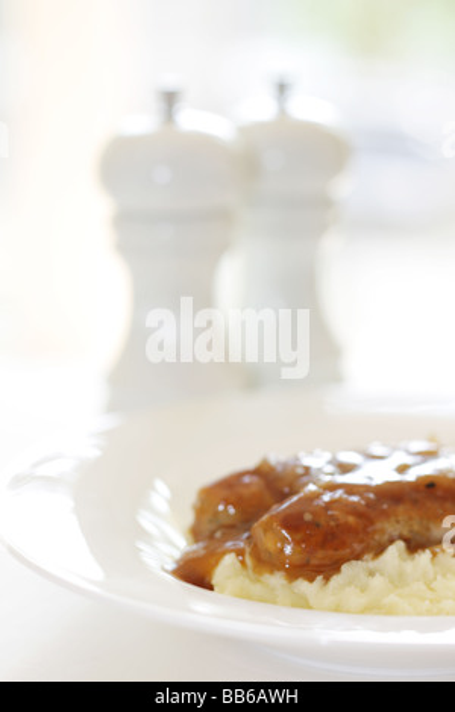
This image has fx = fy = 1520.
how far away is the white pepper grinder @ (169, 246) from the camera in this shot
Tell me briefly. The depth of the white pepper grinder @ (169, 246) is 65.2 cm.
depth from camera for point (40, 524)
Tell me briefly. From the viewpoint of this photo, point (40, 524) is 48.1 cm away.
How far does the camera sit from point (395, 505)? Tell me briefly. Point (395, 505) lies at roughly 48.6 cm from the camera.
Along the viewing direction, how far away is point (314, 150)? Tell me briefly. Looking through the camera, point (314, 150) is about 67.1 cm away.
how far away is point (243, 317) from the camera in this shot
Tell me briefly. Point (243, 317) appears at a camera distance of 69.2 cm.
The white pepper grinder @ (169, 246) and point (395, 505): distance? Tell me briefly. The actual distance between the white pepper grinder @ (169, 246) and point (395, 505) is close to 20.6 cm.
